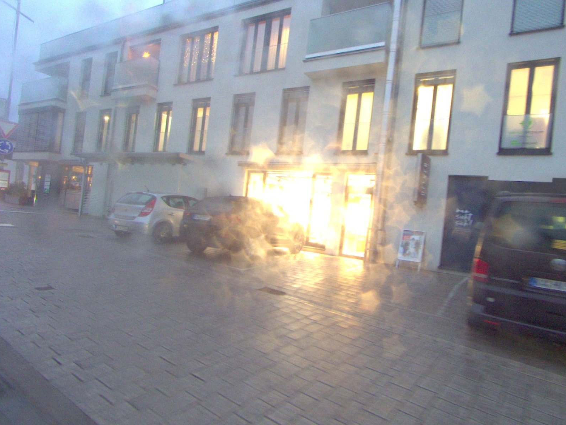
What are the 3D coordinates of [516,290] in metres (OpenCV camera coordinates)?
(2.81, 0.90, 4.03)

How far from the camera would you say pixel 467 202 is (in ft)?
32.2

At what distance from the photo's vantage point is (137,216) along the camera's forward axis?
9886 millimetres

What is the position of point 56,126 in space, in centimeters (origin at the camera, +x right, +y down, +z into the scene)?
(-1375, -502, 2224)

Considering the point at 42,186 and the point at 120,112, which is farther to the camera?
the point at 42,186

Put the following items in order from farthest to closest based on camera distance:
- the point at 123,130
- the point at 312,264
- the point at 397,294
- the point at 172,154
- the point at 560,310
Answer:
the point at 123,130 > the point at 172,154 > the point at 312,264 > the point at 397,294 > the point at 560,310

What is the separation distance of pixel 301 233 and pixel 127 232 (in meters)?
5.01

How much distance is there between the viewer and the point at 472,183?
9768 millimetres

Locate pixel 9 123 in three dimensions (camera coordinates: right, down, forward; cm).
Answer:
(-1131, -355, 1526)

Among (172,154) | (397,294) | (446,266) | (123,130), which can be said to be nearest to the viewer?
(397,294)

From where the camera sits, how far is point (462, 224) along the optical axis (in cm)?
983

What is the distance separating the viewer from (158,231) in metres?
10.00

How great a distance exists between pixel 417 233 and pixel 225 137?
8.88 metres

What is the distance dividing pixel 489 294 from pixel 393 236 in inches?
258

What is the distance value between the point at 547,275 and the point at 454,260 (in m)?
6.30

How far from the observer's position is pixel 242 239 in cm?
826

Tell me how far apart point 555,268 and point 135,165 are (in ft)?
59.6

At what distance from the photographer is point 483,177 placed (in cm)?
962

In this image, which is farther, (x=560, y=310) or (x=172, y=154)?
(x=172, y=154)

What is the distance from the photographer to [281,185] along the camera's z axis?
13.5 m

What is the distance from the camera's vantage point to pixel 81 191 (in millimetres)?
17827

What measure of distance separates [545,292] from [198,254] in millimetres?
6756
